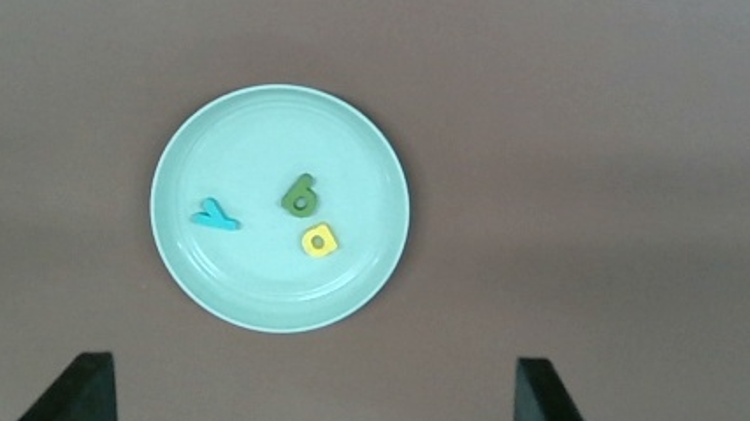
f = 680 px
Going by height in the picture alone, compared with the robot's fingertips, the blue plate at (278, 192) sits higher.
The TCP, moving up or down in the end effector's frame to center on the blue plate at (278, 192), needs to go 3.7 centimeters down.
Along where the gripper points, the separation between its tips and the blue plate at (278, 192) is 37.5 centimeters.
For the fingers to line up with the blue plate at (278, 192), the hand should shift 5.5 centimeters left.
